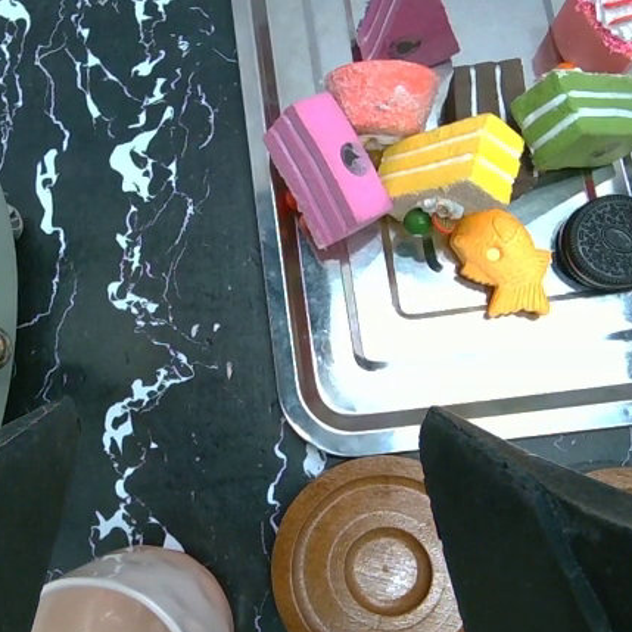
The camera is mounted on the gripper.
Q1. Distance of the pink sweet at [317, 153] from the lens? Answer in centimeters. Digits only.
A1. 26.8

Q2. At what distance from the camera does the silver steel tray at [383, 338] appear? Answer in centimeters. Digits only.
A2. 29.7

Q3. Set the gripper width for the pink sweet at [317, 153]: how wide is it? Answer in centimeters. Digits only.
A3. 4.0

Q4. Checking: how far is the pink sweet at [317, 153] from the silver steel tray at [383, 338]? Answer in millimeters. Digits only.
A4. 97

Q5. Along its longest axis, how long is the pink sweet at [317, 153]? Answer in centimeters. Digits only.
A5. 6.5

